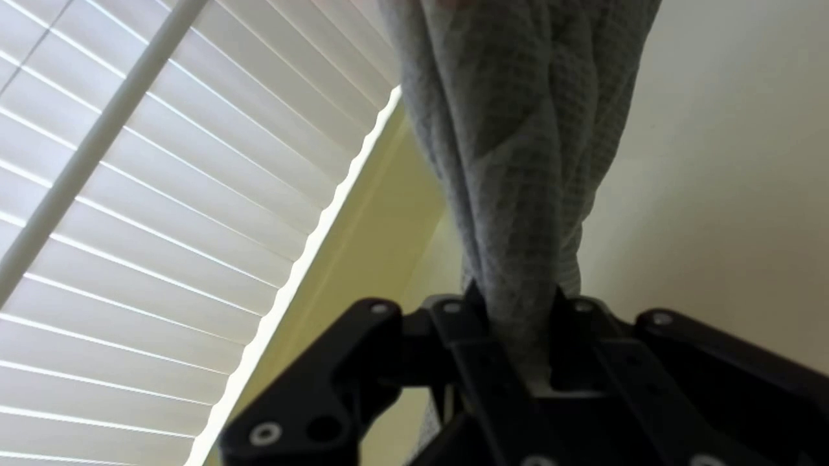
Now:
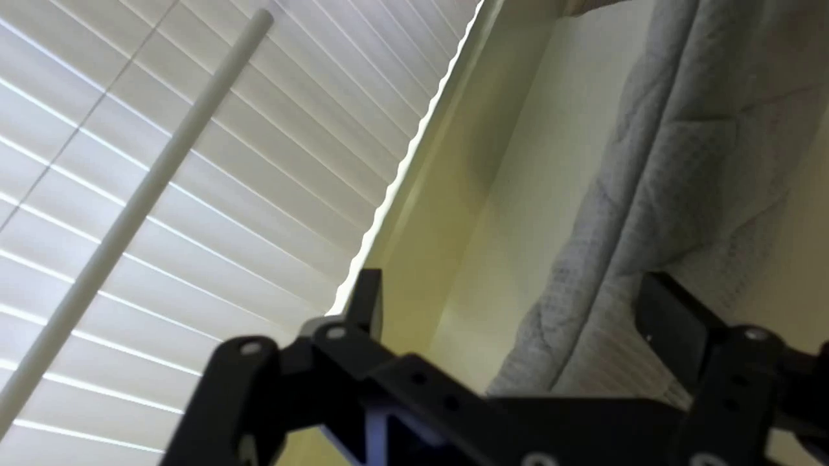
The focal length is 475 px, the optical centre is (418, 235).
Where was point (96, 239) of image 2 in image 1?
[96, 109]
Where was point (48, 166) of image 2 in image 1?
[47, 29]
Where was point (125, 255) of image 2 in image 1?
[126, 128]
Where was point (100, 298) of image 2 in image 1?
[101, 168]
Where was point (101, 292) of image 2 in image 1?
[103, 163]
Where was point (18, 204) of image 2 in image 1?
[20, 65]
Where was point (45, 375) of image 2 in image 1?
[52, 236]
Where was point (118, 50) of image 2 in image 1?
out of view
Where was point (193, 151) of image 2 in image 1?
[193, 30]
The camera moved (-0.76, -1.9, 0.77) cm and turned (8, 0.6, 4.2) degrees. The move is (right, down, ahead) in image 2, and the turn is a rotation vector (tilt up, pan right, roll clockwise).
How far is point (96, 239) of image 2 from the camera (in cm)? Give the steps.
In image 1: (96, 109)
Lens distortion: small
With the camera's turn undone = (96, 109) rotated by (-8, -0.6, -4.2) degrees = (90, 201)
Shift in y = 201 - 239 = -38 px
Pixels from centre = 201 - 235 = -34 px
Depth = (focal length * move down - pixels from centre * move ahead) / shift = (475 * (-1.9) - (-34) * 0.77) / (-38) = (-902.5 - (-26.18)) / (-38) = -876.32 / (-38) = 23.1 cm
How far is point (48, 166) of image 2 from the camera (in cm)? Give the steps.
In image 1: (47, 29)
Lens distortion: small
With the camera's turn undone = (47, 29) rotated by (-8, -0.6, -4.2) degrees = (45, 129)
Shift in y = 129 - 166 = -37 px
Pixels from centre = 129 - 235 = -106 px
Depth = (focal length * move down - pixels from centre * move ahead) / shift = (475 * (-1.9) - (-106) * 0.77) / (-37) = (-902.5 - (-81.62)) / (-37) = -820.88 / (-37) = 22.2 cm
